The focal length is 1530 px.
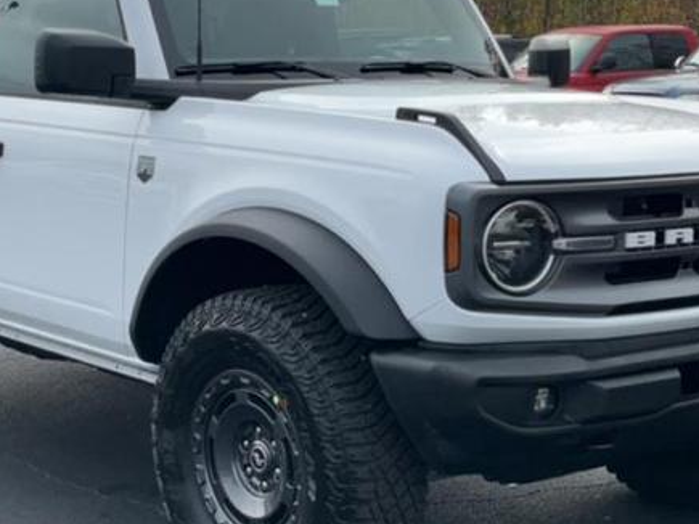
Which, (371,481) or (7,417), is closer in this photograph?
(371,481)

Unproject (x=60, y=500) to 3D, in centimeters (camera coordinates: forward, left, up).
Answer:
(530, 101, -83)

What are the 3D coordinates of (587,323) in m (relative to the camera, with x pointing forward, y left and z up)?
(3.76, -0.58, -0.15)

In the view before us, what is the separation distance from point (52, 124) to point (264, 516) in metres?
1.54

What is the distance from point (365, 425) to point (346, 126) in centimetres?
79

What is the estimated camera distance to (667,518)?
5225 mm

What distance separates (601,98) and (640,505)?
149 centimetres

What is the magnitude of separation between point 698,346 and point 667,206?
0.36 meters

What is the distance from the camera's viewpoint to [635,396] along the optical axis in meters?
3.70

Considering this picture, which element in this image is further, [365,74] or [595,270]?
[365,74]

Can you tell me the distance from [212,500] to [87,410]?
2.36 meters

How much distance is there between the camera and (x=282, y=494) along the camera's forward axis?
4128 mm

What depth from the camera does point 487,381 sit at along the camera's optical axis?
3.60m

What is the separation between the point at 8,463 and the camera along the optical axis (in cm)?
576

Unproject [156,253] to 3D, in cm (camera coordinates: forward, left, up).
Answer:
(449, 57, 3)

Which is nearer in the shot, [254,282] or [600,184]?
[600,184]

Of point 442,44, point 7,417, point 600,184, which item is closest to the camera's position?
point 600,184

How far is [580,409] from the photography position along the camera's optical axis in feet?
12.0

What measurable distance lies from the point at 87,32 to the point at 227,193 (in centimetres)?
63

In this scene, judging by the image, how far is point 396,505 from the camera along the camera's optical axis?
12.7 feet

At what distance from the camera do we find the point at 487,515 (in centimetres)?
524

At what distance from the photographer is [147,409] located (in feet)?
21.6

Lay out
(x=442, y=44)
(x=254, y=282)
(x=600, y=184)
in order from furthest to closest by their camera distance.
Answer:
(x=442, y=44) > (x=254, y=282) > (x=600, y=184)
